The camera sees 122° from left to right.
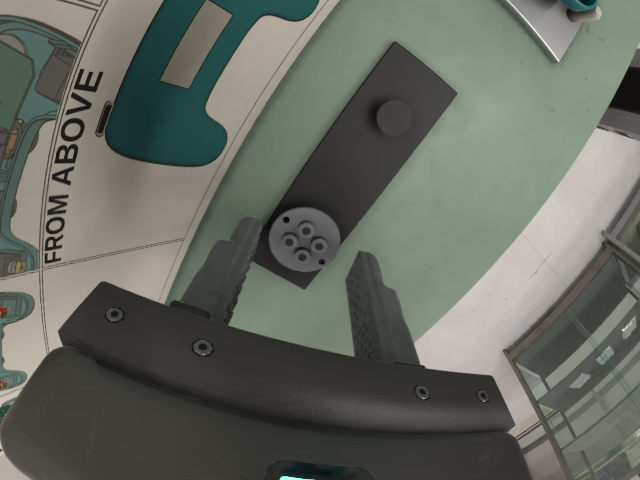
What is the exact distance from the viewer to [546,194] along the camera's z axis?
16.3 cm

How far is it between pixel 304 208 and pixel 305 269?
3.7 cm

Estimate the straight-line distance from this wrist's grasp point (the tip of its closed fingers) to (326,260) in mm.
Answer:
20

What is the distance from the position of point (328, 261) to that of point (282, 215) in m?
0.037

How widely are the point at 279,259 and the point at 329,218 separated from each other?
0.037 metres

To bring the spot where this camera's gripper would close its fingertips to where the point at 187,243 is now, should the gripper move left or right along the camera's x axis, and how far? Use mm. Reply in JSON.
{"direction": "left", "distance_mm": 73}

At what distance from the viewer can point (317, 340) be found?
0.710ft

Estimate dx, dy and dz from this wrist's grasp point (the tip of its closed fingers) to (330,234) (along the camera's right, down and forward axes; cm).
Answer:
(1.3, -0.9, 0.8)

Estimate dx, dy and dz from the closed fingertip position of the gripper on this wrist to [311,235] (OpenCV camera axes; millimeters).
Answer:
(3, -8, 5)

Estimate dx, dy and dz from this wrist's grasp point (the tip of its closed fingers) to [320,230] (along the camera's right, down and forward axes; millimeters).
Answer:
(7, -11, 7)

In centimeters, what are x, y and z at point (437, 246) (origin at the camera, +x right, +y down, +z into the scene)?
(7.5, 0.4, 18.0)

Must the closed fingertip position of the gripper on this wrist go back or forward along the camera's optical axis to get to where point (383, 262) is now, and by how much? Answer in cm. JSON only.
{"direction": "forward", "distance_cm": 3.3}

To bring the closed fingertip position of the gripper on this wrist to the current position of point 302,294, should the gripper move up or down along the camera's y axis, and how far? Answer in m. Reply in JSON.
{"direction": "down", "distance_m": 0.030}

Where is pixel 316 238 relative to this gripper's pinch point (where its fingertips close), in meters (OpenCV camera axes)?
(0.005, -0.007, 0.007)

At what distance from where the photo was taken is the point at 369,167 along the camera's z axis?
6.10 inches

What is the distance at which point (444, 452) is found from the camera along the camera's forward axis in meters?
0.047

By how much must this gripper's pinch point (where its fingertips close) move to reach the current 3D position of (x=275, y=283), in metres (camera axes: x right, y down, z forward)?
(-0.022, 0.022, 0.040)

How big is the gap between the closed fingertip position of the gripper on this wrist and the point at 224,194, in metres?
0.058

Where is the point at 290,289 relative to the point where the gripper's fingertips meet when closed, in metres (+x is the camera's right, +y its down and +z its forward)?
(-0.012, 0.027, 0.042)

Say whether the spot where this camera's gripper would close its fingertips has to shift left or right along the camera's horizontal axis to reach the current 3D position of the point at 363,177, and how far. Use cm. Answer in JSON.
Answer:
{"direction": "right", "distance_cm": 3.1}
